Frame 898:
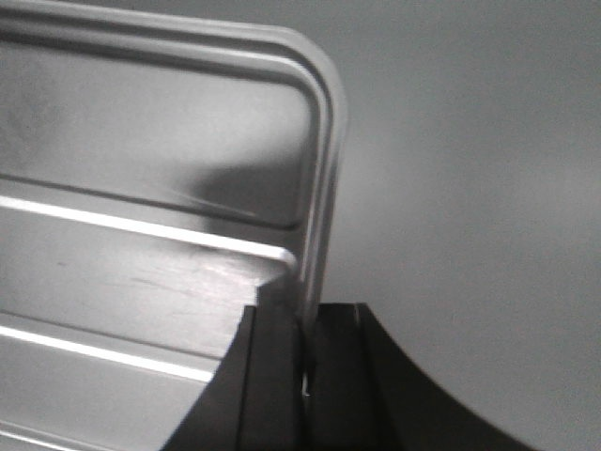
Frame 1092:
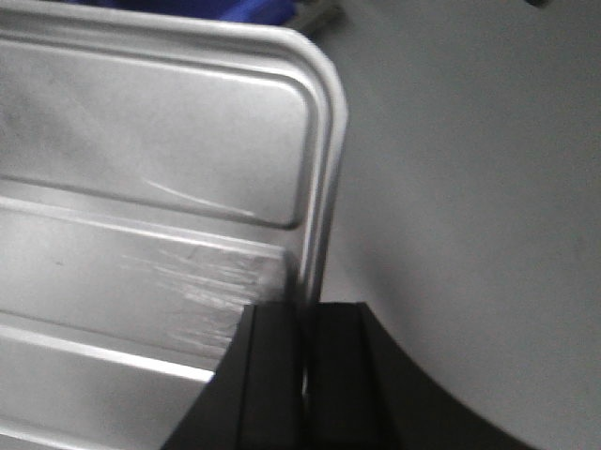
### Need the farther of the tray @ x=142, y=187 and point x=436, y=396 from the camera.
the tray @ x=142, y=187

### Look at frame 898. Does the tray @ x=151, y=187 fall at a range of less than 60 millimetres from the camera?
nope

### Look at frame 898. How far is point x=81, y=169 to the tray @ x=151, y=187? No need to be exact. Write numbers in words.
twenty-two millimetres

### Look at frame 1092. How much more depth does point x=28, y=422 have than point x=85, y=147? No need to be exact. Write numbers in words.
twenty-nine millimetres

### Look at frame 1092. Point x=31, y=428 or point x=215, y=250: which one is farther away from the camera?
point x=31, y=428

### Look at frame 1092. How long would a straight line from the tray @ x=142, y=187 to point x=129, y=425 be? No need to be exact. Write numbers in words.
seventy-nine millimetres

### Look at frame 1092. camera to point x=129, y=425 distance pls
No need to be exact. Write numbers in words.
one hundred forty-nine millimetres

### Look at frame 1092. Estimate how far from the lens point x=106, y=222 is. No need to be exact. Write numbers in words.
one hundred thirty-one millimetres

